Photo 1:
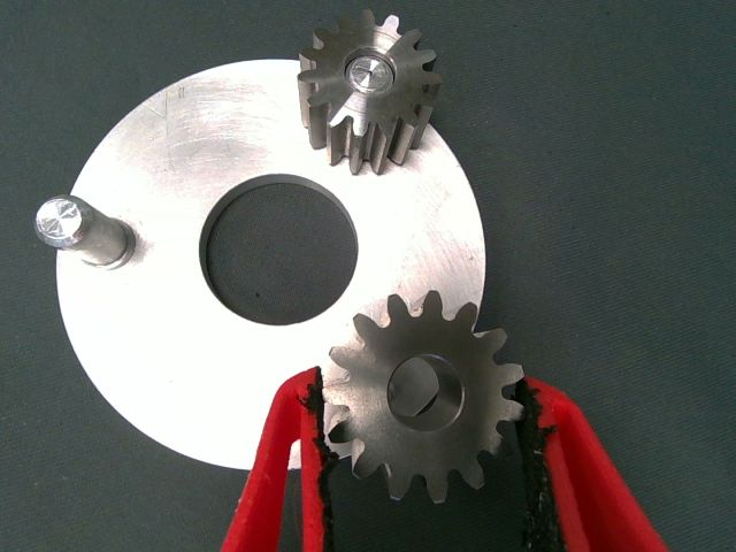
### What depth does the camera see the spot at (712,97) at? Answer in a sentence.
Relative to the camera, the spot at (712,97) sits at a depth of 0.177m.

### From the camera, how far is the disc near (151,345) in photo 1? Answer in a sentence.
Measured from the camera, the disc near (151,345) in photo 1 is 0.133m away.

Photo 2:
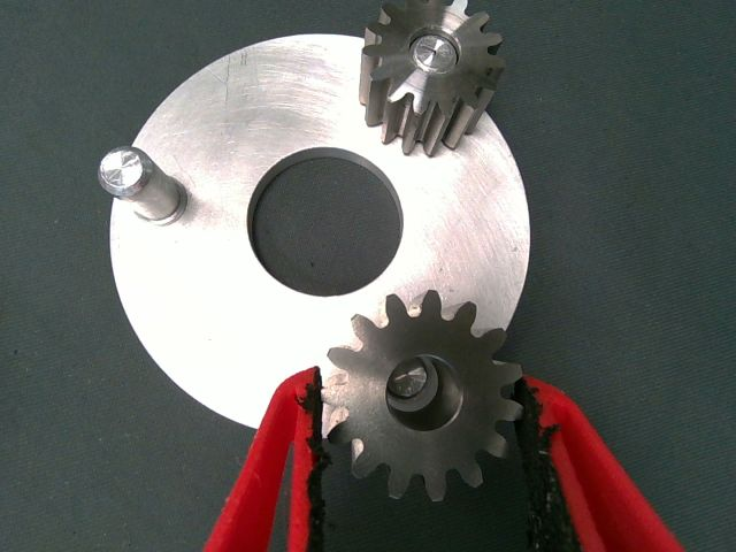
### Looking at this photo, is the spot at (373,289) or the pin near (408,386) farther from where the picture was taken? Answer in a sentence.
Of the spot at (373,289) and the pin near (408,386), the one farther from the camera is the spot at (373,289).

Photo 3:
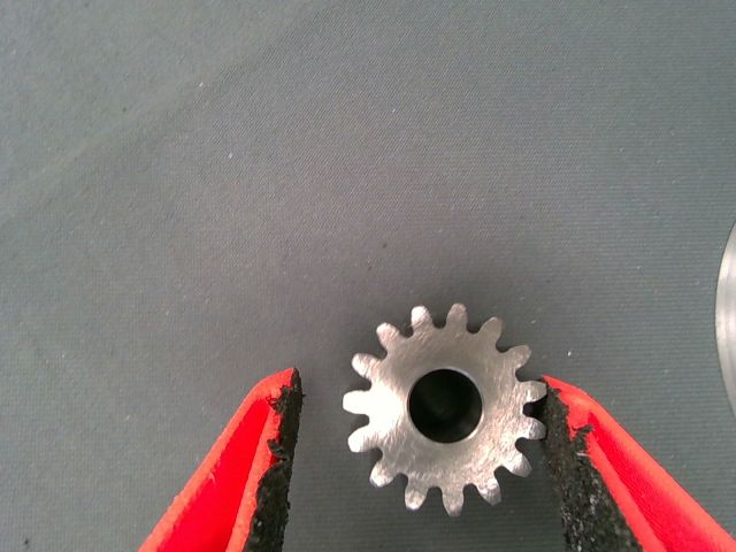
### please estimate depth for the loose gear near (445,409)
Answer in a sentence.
The loose gear near (445,409) has a depth from the camera of 0.092m.

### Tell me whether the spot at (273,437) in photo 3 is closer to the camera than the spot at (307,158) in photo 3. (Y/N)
Y.

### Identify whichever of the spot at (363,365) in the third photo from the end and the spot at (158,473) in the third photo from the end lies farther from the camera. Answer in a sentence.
From the camera's viewpoint, the farther of the spot at (363,365) in the third photo from the end and the spot at (158,473) in the third photo from the end is the spot at (158,473) in the third photo from the end.

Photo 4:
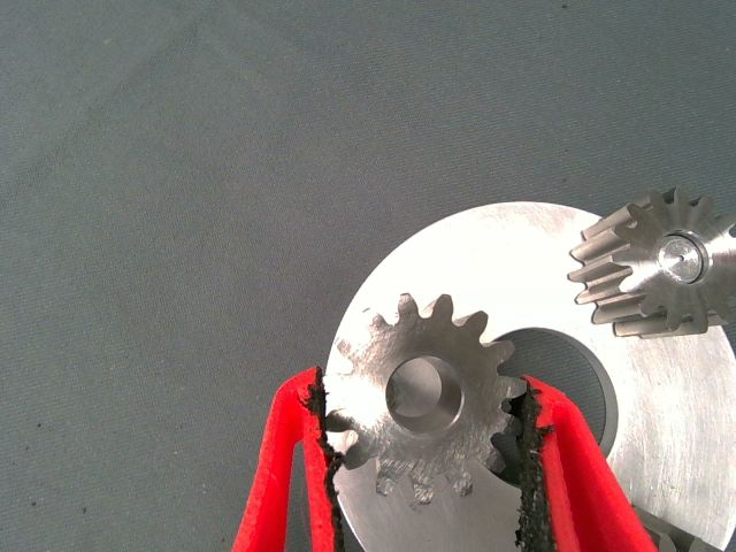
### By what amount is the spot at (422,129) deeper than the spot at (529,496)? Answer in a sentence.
Measured from the camera, the spot at (422,129) sits behind the spot at (529,496) by 0.087m.

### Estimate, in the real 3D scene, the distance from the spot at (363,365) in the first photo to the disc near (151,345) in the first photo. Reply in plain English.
Straight-line distance, the spot at (363,365) in the first photo to the disc near (151,345) in the first photo: 0.079m.

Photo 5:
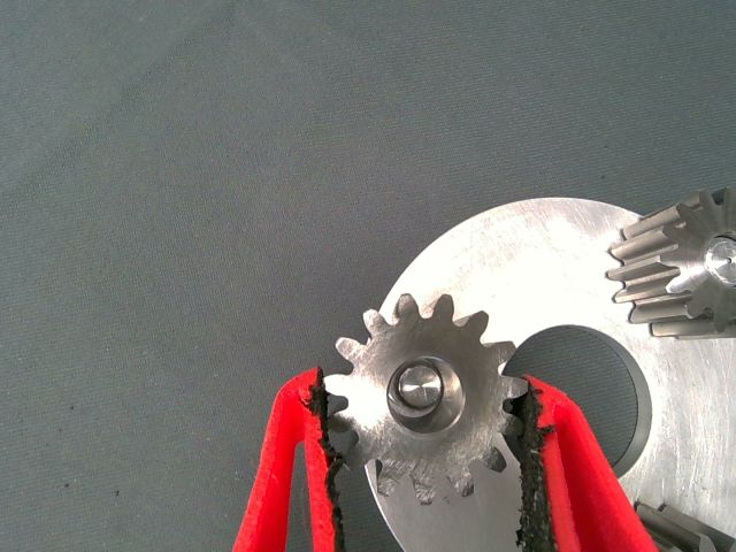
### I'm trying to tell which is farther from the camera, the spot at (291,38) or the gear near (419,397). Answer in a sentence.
Of the spot at (291,38) and the gear near (419,397), the more distant from the viewpoint is the spot at (291,38).

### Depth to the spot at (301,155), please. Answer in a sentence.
The spot at (301,155) sits 0.155m from the camera.

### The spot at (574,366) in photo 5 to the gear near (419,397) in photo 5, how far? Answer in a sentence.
Measured in 3D, the distance from the spot at (574,366) in photo 5 to the gear near (419,397) in photo 5 is 0.082m.

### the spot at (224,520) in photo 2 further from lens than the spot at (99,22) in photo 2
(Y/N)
N.

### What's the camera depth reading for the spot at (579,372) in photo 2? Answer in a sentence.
The picture puts the spot at (579,372) in photo 2 at a depth of 0.150m.

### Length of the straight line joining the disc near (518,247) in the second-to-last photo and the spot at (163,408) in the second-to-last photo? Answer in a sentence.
A straight line from the disc near (518,247) in the second-to-last photo to the spot at (163,408) in the second-to-last photo would be 0.126m long.

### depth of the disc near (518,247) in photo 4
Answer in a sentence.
The disc near (518,247) in photo 4 has a depth from the camera of 0.148m.

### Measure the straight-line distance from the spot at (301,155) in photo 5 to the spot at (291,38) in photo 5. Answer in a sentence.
Measured point to point, the spot at (301,155) in photo 5 and the spot at (291,38) in photo 5 are 0.046m apart.

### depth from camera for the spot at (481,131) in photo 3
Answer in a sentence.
The spot at (481,131) in photo 3 lies at roughly 0.126m from the camera.

